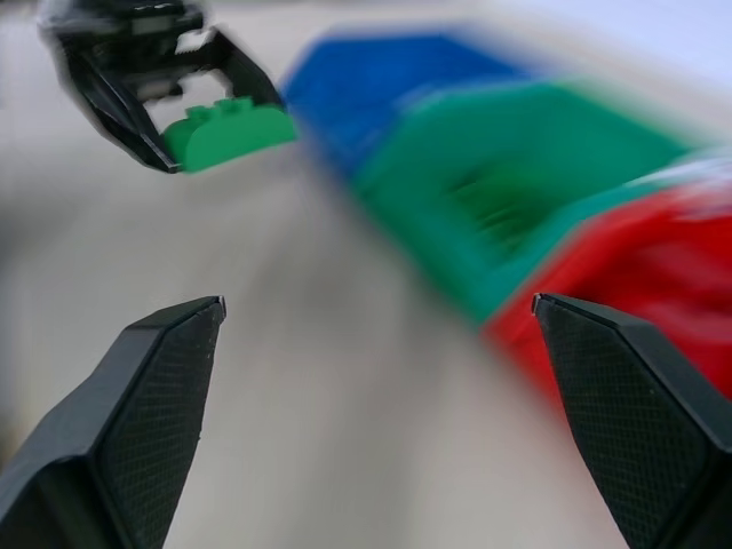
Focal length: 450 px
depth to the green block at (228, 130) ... 0.212 m
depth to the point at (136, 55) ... 0.221 m
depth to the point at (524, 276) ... 0.203 m
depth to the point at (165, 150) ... 0.199 m
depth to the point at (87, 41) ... 0.201 m
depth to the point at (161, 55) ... 0.229 m
